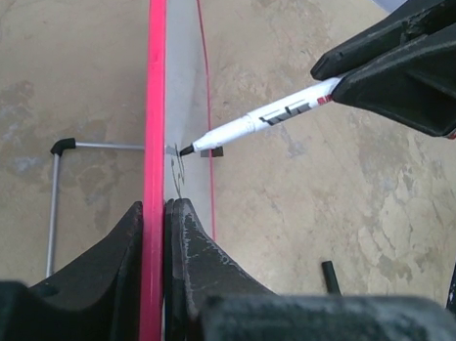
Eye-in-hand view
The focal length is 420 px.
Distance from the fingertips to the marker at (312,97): 3.5in.
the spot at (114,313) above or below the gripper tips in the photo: Below.
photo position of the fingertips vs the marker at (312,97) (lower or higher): Lower.
